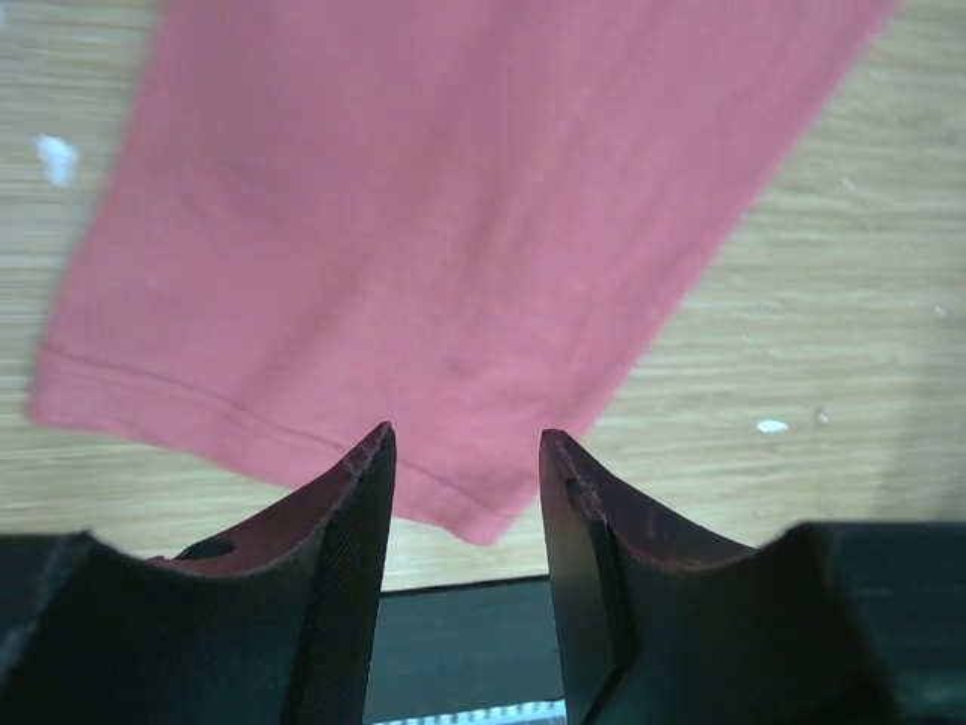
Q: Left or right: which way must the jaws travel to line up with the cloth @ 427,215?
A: Left, that's it.
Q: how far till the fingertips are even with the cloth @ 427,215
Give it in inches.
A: Still 4.6 inches.
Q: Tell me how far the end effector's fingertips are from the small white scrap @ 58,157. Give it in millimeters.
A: My estimate: 180 millimeters.
